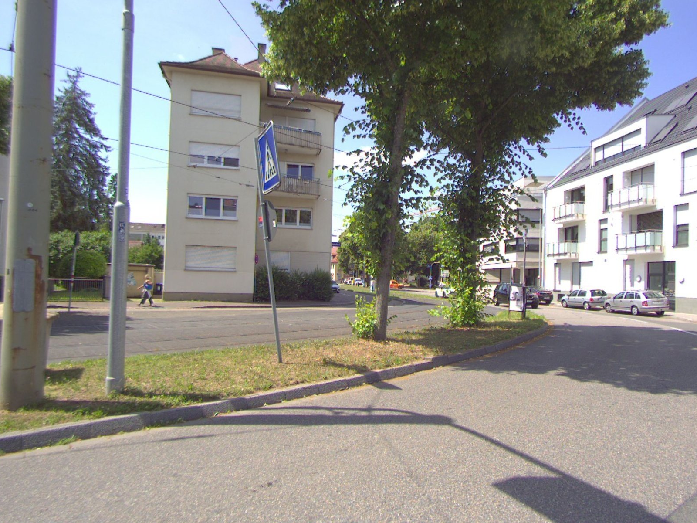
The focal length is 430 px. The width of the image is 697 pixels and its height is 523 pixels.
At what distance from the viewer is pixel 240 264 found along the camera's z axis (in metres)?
26.2

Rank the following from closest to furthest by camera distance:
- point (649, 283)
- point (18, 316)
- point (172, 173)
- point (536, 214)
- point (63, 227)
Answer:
point (18, 316)
point (172, 173)
point (649, 283)
point (63, 227)
point (536, 214)

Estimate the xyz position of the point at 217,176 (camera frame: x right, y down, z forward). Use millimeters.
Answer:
(-7965, -4950, 26014)

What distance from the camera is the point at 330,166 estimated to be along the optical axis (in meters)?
9.13

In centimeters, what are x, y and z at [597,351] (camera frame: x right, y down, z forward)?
(509, 176, 878)

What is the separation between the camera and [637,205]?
2956cm

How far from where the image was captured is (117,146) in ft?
14.8

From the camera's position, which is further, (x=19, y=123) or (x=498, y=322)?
(x=498, y=322)

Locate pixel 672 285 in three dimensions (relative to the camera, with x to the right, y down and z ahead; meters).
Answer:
(19.97, 1.44, 26.49)

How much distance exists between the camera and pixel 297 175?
1181 inches

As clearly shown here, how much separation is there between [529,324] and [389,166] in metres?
6.74

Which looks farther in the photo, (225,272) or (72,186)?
(72,186)

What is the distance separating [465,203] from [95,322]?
37.4 ft

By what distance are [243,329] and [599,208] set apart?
31.4 meters

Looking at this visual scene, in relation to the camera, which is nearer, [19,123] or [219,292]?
[19,123]

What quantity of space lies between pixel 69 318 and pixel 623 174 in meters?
34.9

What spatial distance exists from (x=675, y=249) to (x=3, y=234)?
106 ft

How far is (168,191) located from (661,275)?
32844 millimetres

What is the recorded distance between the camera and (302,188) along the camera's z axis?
28.3 m

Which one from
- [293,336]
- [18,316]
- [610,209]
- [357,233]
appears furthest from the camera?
[610,209]

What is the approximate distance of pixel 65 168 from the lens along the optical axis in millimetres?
38703

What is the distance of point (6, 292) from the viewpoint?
396 cm

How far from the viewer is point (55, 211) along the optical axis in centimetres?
4059
